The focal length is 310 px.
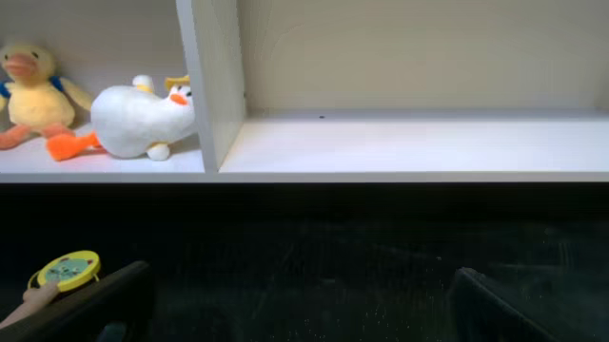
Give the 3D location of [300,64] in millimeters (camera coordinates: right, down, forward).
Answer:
(-4, -157, 443)

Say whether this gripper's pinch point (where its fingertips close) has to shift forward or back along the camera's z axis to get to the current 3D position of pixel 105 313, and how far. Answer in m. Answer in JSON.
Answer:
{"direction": "back", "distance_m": 0.027}

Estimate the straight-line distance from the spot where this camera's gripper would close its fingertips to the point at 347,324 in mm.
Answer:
190

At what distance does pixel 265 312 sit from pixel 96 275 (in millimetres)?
171

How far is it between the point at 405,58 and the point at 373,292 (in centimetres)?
32.5

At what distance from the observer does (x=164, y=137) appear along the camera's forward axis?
1.076ft

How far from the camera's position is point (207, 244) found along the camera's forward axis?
0.347m

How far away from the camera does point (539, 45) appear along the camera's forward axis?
0.434 m

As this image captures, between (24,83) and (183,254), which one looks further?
(24,83)

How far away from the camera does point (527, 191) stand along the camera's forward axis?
16.38 inches

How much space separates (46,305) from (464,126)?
49.7 cm

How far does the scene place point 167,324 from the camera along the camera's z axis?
0.261 m

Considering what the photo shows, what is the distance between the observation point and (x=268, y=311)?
271 millimetres

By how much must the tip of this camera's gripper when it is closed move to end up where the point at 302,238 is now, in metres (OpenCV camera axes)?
(-0.001, 0.043, 0.253)

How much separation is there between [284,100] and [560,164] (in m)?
0.346

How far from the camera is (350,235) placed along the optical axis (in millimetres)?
358

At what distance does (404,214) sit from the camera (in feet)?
1.273

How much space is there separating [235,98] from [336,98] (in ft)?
0.515

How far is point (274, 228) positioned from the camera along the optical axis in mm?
370

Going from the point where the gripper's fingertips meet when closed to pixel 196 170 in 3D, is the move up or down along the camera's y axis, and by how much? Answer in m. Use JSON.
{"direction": "up", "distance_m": 0.034}

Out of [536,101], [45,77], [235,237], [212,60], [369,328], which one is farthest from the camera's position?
[536,101]

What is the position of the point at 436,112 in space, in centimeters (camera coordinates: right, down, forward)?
(20.0, -9.2, 46.6)

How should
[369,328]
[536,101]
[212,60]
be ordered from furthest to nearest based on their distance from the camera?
[536,101] > [212,60] > [369,328]

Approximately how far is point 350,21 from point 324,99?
11.1 cm

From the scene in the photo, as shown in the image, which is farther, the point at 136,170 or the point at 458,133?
the point at 458,133

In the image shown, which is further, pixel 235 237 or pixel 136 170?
pixel 235 237

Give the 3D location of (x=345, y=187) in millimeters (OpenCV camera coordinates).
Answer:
(58, 19, 424)
